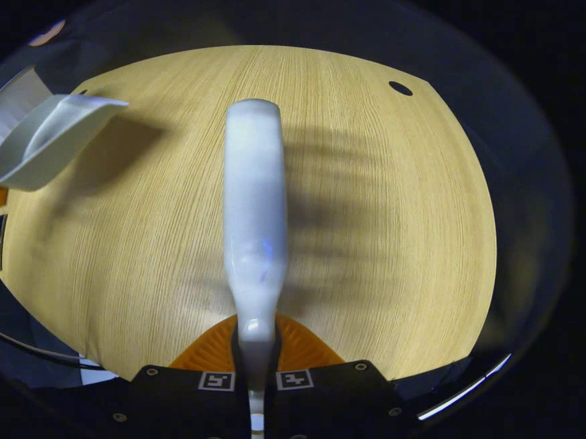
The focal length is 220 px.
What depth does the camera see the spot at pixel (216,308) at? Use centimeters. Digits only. 16.1
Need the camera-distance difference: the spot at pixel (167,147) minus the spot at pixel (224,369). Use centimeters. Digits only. 12.9
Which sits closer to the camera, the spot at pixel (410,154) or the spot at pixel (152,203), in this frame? spot at pixel (152,203)
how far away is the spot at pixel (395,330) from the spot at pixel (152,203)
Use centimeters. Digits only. 28.4
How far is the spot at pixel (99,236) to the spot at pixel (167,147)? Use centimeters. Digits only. 13.9
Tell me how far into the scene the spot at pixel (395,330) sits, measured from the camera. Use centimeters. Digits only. 16.8
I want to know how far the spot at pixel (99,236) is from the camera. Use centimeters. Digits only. 16.0
